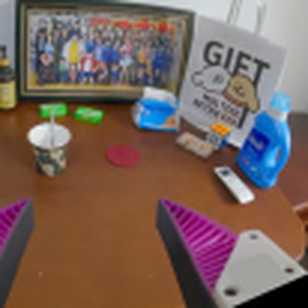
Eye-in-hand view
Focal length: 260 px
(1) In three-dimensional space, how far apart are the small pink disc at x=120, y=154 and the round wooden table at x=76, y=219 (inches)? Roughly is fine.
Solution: 10 in.
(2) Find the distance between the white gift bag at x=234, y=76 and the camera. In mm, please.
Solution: 738 mm.
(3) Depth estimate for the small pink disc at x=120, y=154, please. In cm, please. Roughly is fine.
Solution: 69 cm.
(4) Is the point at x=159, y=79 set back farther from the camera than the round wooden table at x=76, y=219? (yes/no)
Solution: Yes.
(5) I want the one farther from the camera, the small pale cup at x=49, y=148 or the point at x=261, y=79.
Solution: The point at x=261, y=79.
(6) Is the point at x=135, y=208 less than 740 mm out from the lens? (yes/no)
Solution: Yes.
